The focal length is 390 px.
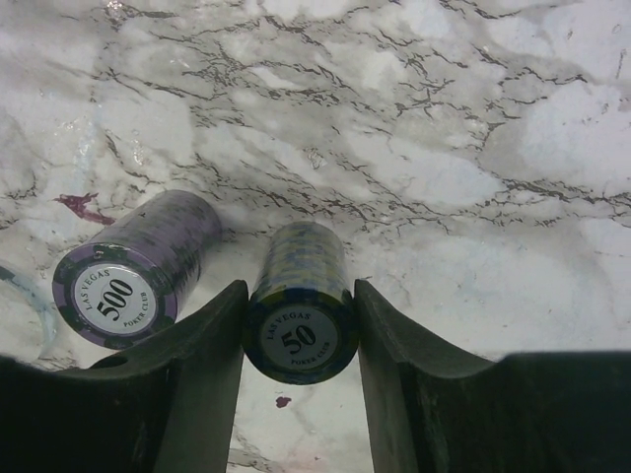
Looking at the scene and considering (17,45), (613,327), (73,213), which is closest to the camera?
(17,45)

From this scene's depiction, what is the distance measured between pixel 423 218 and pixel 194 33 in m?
0.128

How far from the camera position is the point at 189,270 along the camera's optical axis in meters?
0.139

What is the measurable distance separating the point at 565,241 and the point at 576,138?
0.050 meters

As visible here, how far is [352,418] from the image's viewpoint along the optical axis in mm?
229

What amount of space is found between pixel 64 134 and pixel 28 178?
2.9 centimetres

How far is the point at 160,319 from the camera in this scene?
0.126m

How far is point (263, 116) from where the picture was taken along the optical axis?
0.550 feet

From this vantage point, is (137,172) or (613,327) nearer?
(137,172)

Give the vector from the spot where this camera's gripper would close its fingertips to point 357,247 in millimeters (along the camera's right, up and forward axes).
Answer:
(25, 15, 41)

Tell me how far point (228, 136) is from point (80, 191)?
0.076 m

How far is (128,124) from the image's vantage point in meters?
0.168

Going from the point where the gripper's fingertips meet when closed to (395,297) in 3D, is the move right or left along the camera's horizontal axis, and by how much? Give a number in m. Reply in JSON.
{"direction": "right", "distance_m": 0.046}

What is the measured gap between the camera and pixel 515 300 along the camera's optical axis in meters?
0.201

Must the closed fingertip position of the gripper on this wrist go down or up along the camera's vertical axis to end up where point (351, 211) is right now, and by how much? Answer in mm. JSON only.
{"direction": "up", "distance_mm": 33}

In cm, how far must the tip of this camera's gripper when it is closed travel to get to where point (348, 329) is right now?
2.9

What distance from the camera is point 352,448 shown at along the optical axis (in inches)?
9.35

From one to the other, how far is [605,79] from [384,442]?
0.571ft

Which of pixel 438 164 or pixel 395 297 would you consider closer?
pixel 438 164

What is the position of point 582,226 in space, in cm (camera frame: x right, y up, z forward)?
(12.8, 0.6, 18.6)

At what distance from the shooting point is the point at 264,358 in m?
0.130

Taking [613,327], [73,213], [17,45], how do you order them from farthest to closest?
[613,327], [73,213], [17,45]

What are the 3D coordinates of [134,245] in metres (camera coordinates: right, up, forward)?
(-0.057, -0.002, 0.120)

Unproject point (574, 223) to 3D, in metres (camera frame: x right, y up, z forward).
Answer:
(0.124, 0.008, 0.186)

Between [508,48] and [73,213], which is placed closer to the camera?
[508,48]

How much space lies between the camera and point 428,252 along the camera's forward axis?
19.1 cm

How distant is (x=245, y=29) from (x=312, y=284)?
108mm
